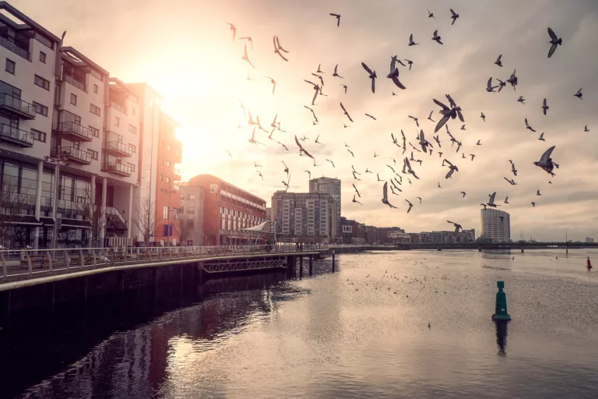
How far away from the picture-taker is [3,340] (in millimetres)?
21547

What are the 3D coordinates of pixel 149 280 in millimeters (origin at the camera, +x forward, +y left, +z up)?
(44500, 16082, -8776)

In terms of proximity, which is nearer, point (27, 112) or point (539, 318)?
point (539, 318)

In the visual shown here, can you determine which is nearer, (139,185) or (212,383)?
(212,383)

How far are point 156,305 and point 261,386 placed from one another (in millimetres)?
24213

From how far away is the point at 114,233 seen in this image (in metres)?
67.1

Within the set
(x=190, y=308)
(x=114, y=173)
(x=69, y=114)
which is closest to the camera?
(x=190, y=308)

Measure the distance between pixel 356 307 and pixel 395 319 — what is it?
6680mm

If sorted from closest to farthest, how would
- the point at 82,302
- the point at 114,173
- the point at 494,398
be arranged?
the point at 494,398 < the point at 82,302 < the point at 114,173

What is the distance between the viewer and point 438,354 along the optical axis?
893 inches

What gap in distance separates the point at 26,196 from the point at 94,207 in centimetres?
1095

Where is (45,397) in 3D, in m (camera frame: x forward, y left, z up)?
(15.91, 9.77, -7.61)

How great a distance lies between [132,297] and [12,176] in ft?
67.8

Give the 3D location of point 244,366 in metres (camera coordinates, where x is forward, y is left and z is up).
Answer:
(20.25, 2.69, -8.20)

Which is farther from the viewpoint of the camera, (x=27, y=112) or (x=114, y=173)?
(x=114, y=173)

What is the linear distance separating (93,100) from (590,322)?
204 feet

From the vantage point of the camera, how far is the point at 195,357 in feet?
70.4

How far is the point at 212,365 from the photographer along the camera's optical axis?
2027cm

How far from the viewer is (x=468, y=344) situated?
2514cm

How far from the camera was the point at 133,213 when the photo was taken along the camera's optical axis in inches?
2721

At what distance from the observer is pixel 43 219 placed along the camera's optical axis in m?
49.6

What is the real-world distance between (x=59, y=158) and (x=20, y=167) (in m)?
13.9

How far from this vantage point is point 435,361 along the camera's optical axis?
21359 mm
